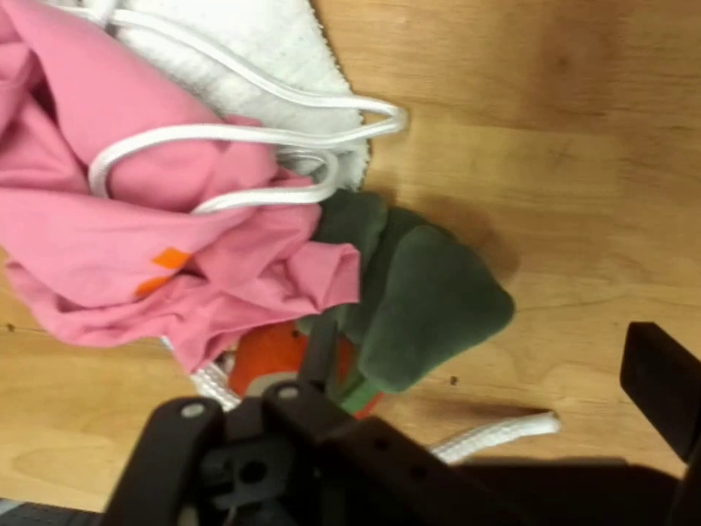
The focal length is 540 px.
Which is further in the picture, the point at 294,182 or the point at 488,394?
the point at 488,394

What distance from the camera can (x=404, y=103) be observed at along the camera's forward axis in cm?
27.6

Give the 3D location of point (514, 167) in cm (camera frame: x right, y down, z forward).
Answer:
(8.6, -5.0, 27.7)

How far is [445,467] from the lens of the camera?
0.085m

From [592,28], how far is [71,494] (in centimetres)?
47.6

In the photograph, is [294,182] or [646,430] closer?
[294,182]

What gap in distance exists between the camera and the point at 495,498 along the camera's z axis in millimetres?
75

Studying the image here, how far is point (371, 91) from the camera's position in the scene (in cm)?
27.8

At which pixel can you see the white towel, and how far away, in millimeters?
(255,58), 263 millimeters

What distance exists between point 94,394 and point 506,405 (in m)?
0.282

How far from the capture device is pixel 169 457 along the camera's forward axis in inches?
3.76

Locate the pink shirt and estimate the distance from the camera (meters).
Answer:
(95, 219), 0.256 meters

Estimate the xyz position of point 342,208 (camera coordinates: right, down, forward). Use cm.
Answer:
(-0.4, -2.7, 26.8)

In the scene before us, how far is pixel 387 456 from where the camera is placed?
3.46 inches

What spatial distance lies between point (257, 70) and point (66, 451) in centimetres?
32.5

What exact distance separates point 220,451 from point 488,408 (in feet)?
0.839

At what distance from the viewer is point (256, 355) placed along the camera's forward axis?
0.271m

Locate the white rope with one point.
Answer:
(496, 435)

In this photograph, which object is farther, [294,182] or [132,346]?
[132,346]

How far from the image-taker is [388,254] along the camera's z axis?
257 mm
